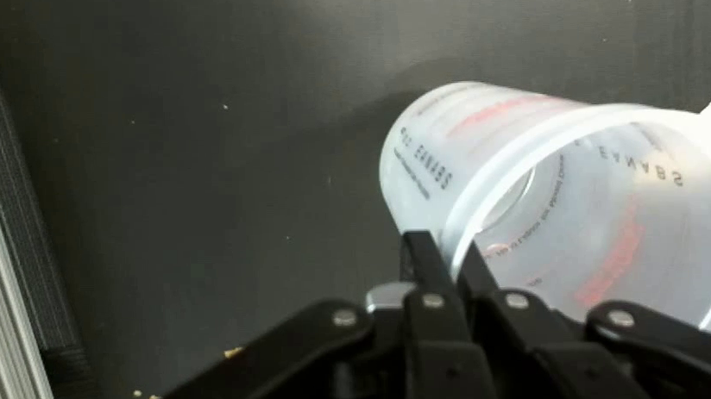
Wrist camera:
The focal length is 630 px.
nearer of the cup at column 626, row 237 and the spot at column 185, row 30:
cup at column 626, row 237
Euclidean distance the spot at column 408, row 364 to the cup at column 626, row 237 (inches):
5.6
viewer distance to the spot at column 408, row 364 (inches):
4.1
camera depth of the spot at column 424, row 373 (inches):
3.8
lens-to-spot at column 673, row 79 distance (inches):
12.0
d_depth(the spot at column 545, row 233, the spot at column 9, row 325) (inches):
1.9
